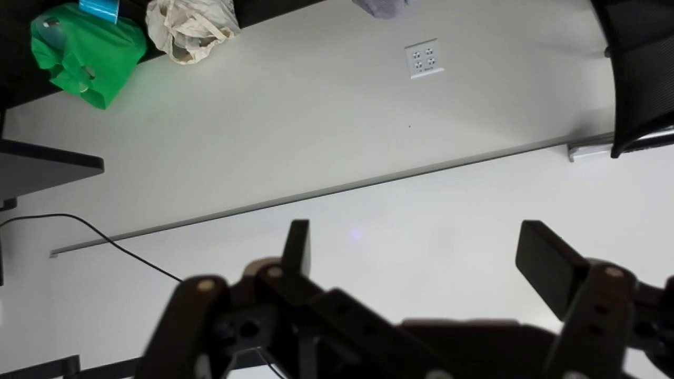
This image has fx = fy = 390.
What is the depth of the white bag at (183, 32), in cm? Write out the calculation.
Real size ≈ 33.9 cm
Endpoints: (148, 32), (240, 32)
Apparent size = 240 - 148 = 92 px
Distance from the camera = focal length * real size / apparent size = 390 * 33.9 / 92 = 143.7 cm
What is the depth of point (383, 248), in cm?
137.1
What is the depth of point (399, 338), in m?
0.080
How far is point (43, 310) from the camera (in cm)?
169.8
